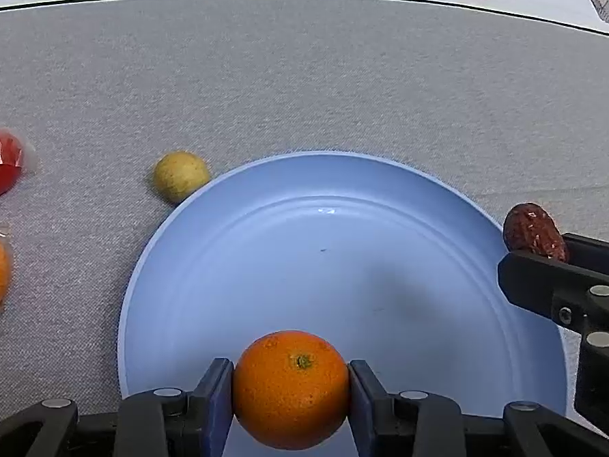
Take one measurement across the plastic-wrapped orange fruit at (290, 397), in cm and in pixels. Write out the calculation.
Real size: about 3.4 cm
Endpoints: (290, 330), (290, 449)
Apparent size = 449 - 330 = 119 px
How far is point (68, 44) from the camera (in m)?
0.297
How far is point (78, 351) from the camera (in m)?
0.200
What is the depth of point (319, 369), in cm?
13.6
